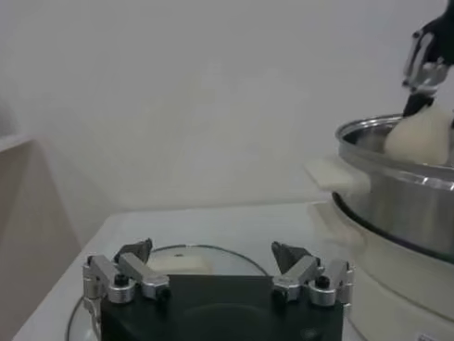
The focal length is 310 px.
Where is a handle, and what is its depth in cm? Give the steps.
Position in the image: (334, 175)
Edge pixels: (308, 175), (366, 175)
Apparent size = 366 - 308 = 58 px
Physical size: about 5.3 cm
Depth = focal length * physical size / apparent size = 310 * 5.3 / 58 = 28.3 cm
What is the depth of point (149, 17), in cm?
60.5
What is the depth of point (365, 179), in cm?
27.4
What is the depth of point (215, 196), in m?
0.710
